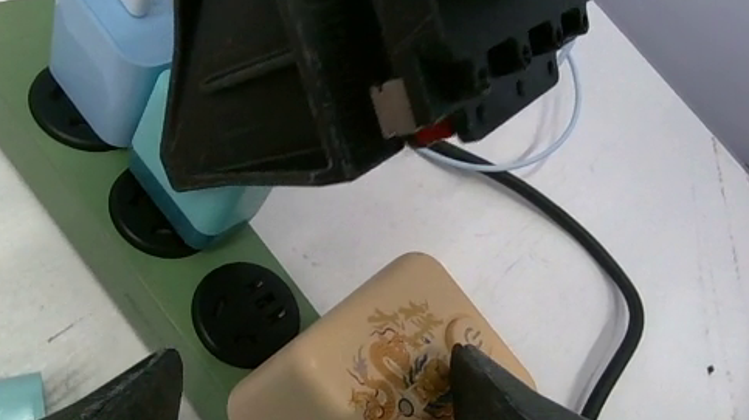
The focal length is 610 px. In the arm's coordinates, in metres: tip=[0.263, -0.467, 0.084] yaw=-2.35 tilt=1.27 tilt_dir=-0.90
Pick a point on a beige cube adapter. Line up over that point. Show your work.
Beige cube adapter: pixel (345, 414)
Spot straight below the gripper: (316, 360)
Offset right in the image ≈ 0.001 m
Offset up in the image ≈ -0.015 m
Image right, in the arm's axes = (cos(yaw), sin(yaw)) = (cos(-2.35), sin(-2.35)) = (-0.703, -0.711)
Image up, in the arm's axes = (-sin(yaw), cos(yaw)) = (0.711, -0.703)
Move = offset right · image right + offset up · image up = 0.001 · (-0.703, -0.711) + (-0.015) · (0.711, -0.703) = (-0.011, 0.010) m
New position = tip + move = (0.263, -0.467) + (-0.011, 0.010) = (0.252, -0.457) m
Distance to move = √((-0.011)² + 0.010²) = 0.015 m
Already lined up (within 0.02 m)? 0.015 < 0.02, so yes
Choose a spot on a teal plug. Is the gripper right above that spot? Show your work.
Teal plug: pixel (203, 216)
Spot straight below the gripper: (316, 360)
Offset right in the image ≈ -0.028 m
Offset up in the image ≈ 0.047 m
Image right, in the arm's axes = (cos(yaw), sin(yaw)) = (cos(-2.35), sin(-2.35)) = (-0.703, -0.711)
Image up, in the arm's axes = (-sin(yaw), cos(yaw)) = (0.711, -0.703)
Move = offset right · image right + offset up · image up = -0.028 · (-0.703, -0.711) + 0.047 · (0.711, -0.703) = (0.053, -0.013) m
New position = tip + move = (0.263, -0.467) + (0.053, -0.013) = (0.316, -0.480) m
Distance to move = √(0.053² + (-0.013)²) = 0.055 m
Lined up (within 0.02 m)? 0.055 ≥ 0.02, so no
